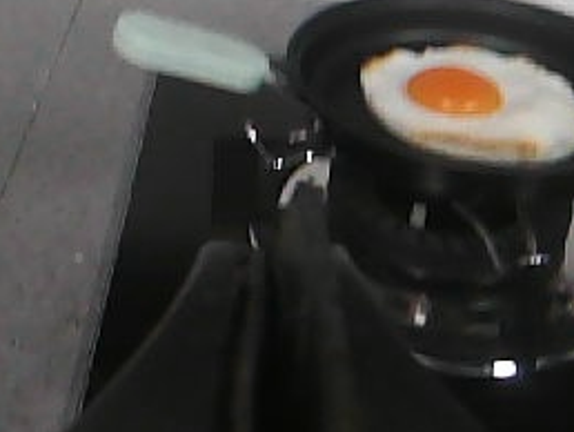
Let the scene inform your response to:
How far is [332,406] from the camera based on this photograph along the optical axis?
8.8cm

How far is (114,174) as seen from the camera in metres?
0.547

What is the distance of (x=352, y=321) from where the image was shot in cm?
10.2

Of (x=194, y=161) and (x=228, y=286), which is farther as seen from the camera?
(x=194, y=161)

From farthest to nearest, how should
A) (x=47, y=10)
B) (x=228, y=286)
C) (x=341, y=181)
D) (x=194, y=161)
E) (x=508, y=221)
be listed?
(x=47, y=10) → (x=194, y=161) → (x=341, y=181) → (x=508, y=221) → (x=228, y=286)

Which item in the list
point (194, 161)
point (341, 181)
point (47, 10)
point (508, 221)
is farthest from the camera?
point (47, 10)

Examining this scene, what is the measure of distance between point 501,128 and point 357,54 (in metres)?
0.092

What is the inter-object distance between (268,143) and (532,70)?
0.452ft

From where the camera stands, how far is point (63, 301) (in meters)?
0.472

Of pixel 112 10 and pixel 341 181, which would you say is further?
pixel 112 10

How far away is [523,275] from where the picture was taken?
18.57 inches

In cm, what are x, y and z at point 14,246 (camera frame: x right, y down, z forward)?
(-12.3, 1.3, 49.8)

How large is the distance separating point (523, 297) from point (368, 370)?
15.22 inches

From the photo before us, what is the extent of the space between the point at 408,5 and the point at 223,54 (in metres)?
0.145

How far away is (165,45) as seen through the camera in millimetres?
421

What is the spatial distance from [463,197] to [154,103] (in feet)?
0.759

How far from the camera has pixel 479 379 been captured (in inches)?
17.55

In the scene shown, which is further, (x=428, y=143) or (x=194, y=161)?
(x=194, y=161)

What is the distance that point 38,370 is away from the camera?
44.0cm

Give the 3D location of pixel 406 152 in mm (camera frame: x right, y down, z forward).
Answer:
(46, -24, 418)

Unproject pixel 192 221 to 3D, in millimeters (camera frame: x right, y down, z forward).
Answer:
(-45, 2, 518)

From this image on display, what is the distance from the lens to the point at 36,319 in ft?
1.516

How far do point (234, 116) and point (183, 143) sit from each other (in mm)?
38
